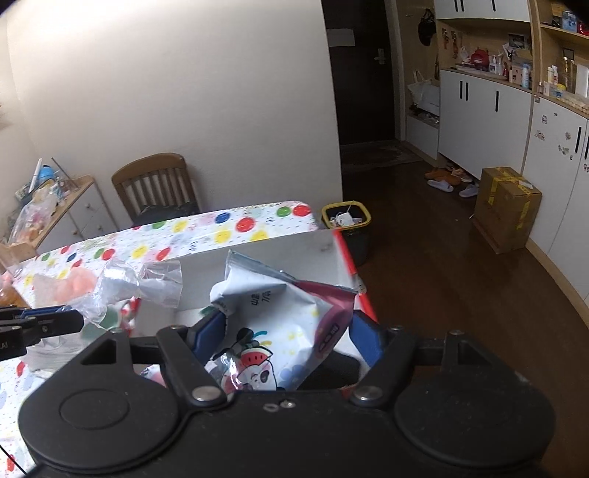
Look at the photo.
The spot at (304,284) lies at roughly 13 centimeters from the camera.
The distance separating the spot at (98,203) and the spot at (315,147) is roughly 112 centimeters.
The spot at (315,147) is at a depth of 122 centimeters.
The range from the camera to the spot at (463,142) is 166 centimeters.
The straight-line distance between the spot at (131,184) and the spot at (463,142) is 221 centimeters.
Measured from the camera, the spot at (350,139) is 262 centimeters away.
